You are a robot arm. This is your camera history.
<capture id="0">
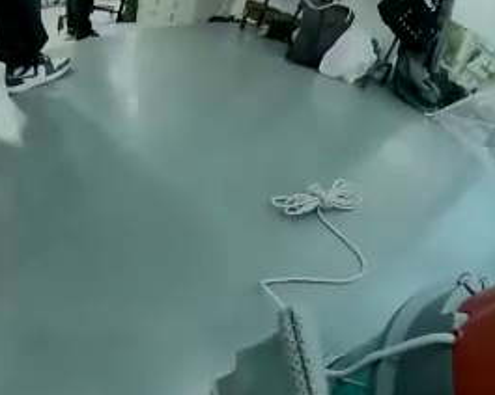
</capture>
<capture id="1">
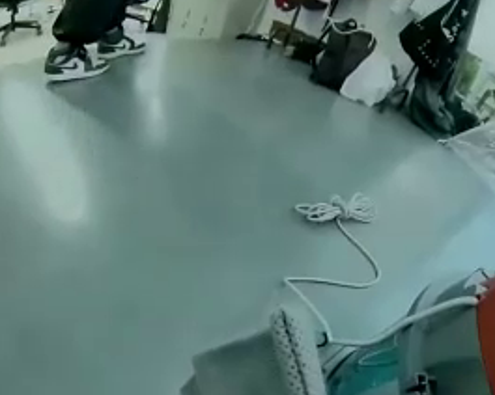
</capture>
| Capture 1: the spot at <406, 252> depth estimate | 759 mm |
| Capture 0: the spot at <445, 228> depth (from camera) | 855 mm |
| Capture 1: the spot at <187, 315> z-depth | 487 mm |
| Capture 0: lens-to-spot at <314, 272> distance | 606 mm |
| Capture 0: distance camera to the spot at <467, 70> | 1837 mm |
